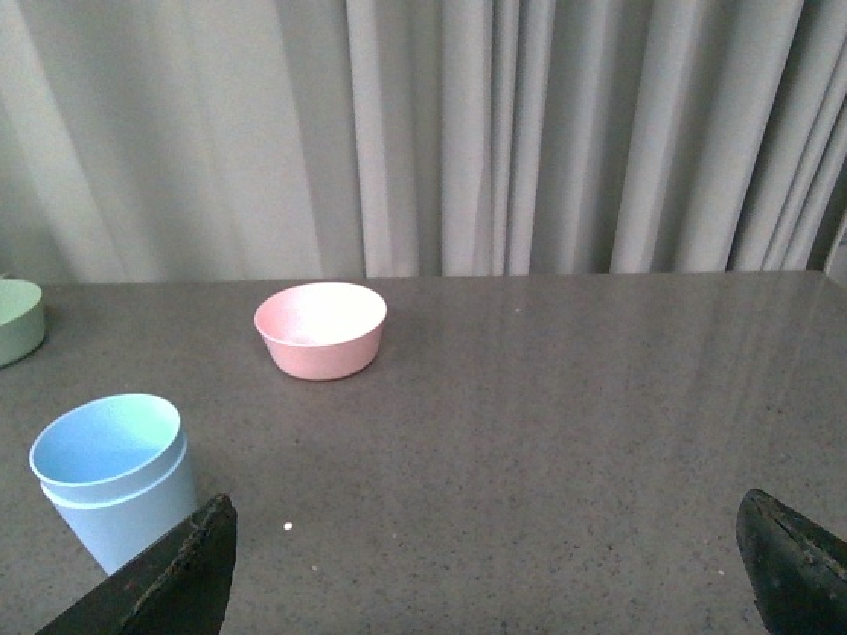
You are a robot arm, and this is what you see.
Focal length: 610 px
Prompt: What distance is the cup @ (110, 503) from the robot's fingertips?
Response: Roughly 28.1 centimetres.

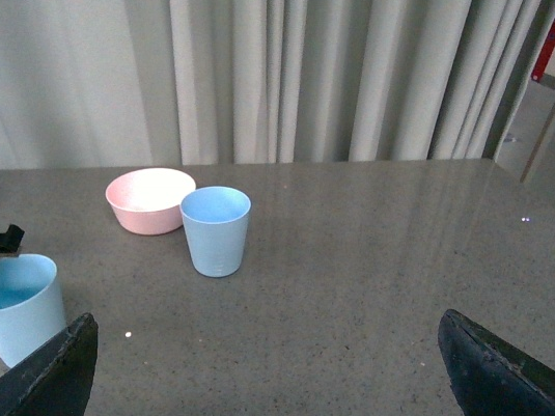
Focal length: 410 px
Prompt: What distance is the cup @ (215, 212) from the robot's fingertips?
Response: Roughly 39.3 centimetres.

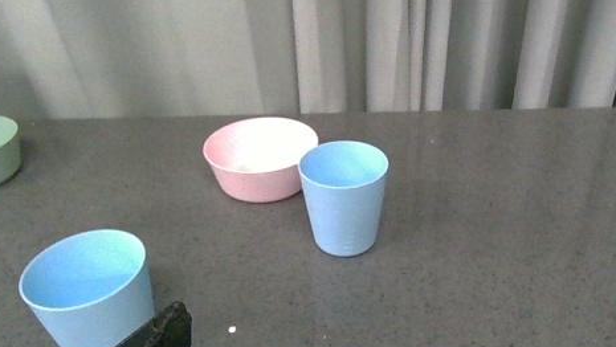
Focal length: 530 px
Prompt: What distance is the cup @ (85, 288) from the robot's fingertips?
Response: Roughly 35.2 centimetres.

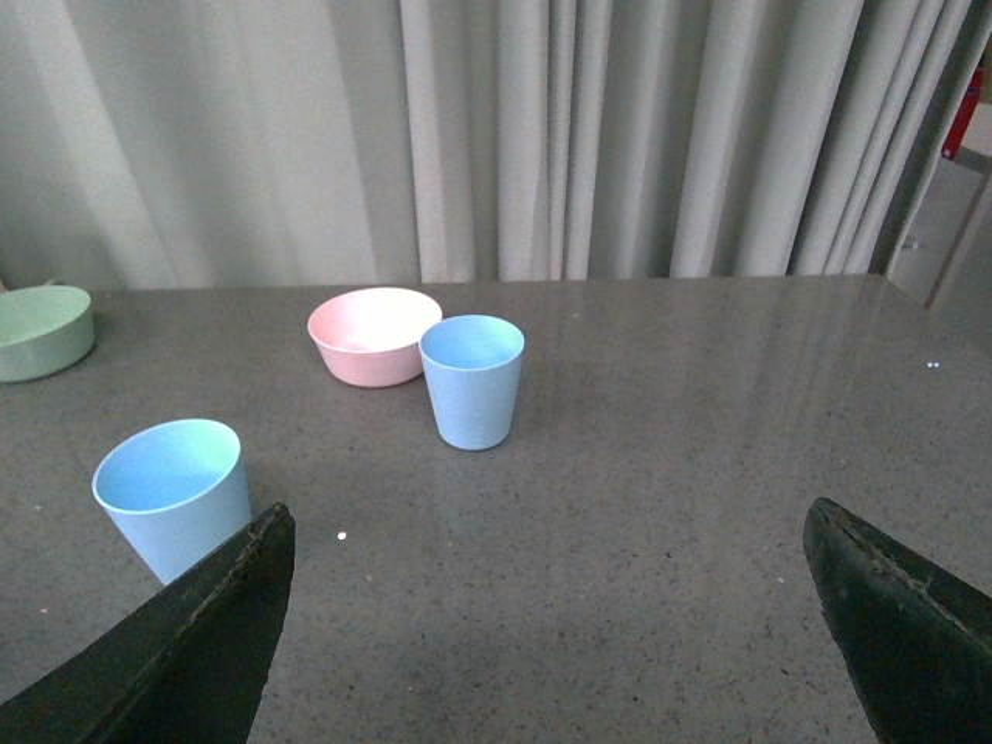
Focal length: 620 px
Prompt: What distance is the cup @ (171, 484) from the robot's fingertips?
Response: Roughly 35.1 centimetres.

